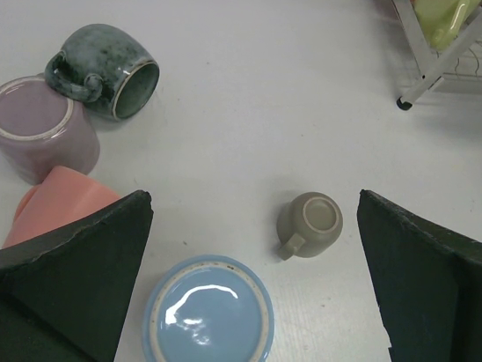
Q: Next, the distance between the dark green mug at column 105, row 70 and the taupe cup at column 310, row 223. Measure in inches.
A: 10.2
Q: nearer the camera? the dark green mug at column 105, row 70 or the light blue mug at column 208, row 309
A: light blue mug
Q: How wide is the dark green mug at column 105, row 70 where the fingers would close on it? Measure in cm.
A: 10.8
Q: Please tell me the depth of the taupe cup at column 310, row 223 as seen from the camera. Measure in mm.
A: 354
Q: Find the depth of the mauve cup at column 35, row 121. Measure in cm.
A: 30.7
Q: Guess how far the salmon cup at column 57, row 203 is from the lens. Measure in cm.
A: 28.3
